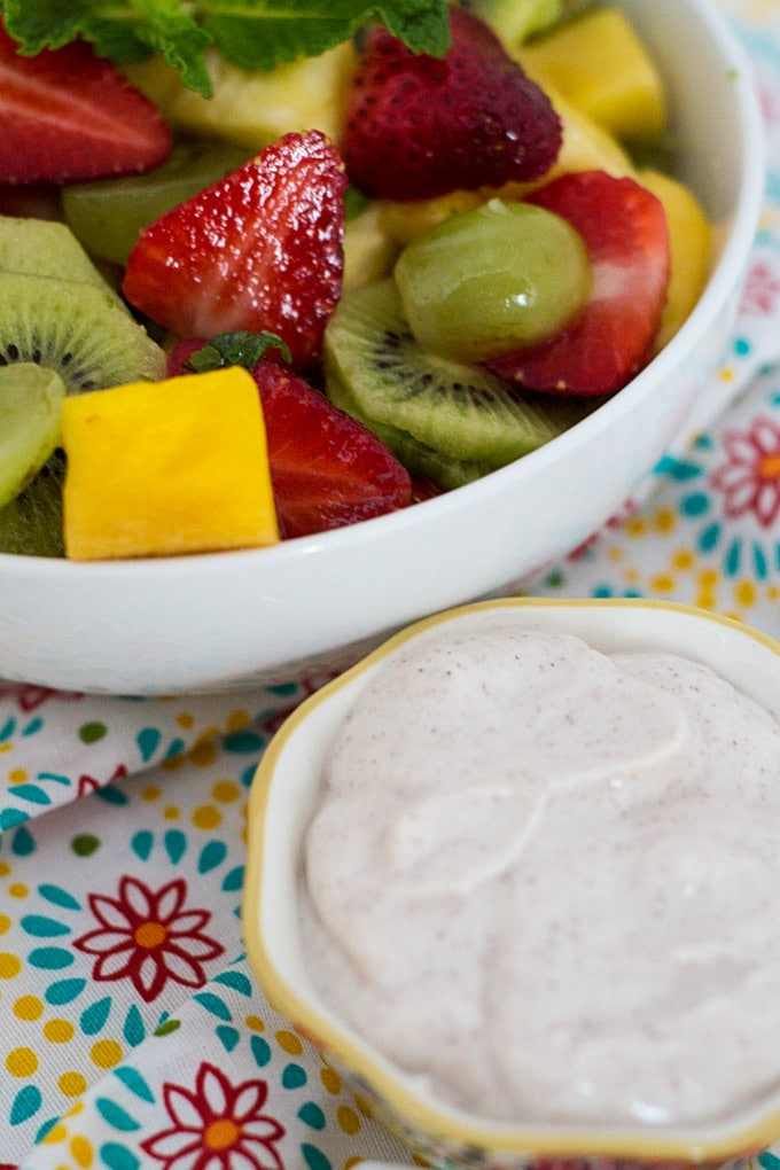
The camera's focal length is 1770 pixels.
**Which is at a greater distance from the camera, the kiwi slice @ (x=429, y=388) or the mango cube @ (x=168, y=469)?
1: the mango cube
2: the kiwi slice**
2

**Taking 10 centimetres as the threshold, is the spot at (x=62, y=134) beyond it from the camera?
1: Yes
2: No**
1

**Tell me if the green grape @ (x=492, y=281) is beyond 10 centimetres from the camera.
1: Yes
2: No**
1

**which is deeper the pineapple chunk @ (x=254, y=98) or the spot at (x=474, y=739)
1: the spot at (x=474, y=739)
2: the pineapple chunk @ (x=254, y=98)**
2

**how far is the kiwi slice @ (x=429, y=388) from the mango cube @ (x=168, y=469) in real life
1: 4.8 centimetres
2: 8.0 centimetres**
1

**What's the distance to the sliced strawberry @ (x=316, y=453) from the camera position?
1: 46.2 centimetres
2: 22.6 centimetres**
2

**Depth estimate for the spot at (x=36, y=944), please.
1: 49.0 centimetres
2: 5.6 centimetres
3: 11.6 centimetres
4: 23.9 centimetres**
4

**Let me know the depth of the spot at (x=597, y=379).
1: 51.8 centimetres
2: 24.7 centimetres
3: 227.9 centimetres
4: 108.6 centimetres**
2

